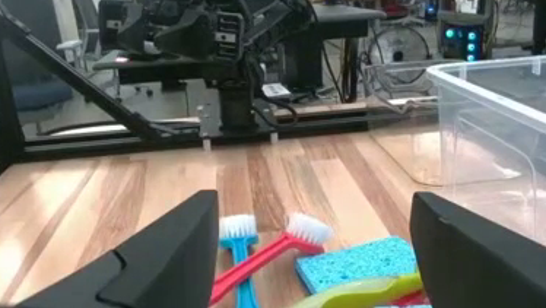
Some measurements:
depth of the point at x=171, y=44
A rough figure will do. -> 56 centimetres.
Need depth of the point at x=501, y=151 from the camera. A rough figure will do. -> Maybe 42 centimetres.
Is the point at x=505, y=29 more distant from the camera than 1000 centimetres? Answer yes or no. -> no
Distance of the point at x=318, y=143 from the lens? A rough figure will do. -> 72 centimetres.
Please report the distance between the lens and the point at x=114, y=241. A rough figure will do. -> The camera is 49 centimetres from the point at x=114, y=241.
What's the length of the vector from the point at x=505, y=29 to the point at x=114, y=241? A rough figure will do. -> About 488 centimetres, straight-line.
